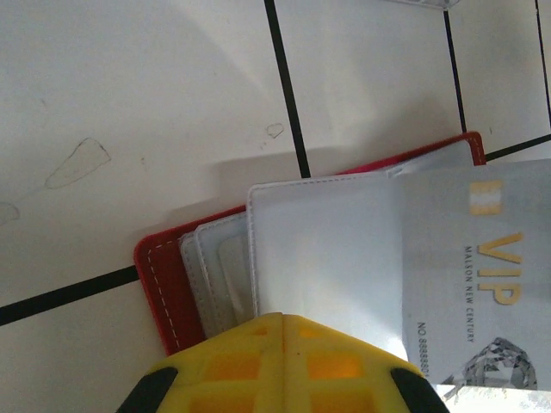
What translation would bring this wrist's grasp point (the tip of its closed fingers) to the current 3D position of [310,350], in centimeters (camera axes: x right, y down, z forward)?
(0.6, -0.4, -2.2)

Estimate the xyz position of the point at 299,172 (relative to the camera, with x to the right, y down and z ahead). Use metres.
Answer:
(0.008, -0.012, 0.114)

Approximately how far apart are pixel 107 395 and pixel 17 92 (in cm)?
7.4

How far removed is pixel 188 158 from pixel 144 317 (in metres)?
0.044

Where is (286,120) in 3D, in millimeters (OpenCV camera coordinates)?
(4, -29, 111)

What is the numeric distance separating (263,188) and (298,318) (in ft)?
0.120

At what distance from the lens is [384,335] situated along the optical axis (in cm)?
11.4

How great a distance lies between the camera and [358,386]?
0.059 meters

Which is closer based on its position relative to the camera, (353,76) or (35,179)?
(35,179)

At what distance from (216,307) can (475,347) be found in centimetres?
9.4

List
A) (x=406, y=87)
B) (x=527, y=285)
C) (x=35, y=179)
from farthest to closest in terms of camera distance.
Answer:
(x=406, y=87)
(x=527, y=285)
(x=35, y=179)

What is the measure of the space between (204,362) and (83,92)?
2.69 inches

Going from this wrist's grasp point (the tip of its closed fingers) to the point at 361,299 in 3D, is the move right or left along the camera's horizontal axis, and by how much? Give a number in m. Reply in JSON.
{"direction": "right", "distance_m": 0.026}

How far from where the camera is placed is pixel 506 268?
0.356ft

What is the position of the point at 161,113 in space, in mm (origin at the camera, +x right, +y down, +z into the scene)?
(-30, -26, 91)

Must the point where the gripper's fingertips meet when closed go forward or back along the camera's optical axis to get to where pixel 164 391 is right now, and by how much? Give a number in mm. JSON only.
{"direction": "back", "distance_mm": 37}

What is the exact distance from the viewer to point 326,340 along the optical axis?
7.5 cm

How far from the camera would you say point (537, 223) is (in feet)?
0.333

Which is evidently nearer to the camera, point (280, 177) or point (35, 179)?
point (35, 179)

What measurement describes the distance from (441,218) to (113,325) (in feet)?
0.338

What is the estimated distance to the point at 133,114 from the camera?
8.7cm

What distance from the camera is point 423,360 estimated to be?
0.406 ft

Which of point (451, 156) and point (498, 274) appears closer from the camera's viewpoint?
point (498, 274)

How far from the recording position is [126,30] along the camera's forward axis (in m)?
0.087

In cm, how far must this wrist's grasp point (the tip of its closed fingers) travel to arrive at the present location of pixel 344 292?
2.4

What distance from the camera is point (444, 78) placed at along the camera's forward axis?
0.515ft

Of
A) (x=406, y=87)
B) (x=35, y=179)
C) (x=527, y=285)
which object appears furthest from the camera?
(x=406, y=87)
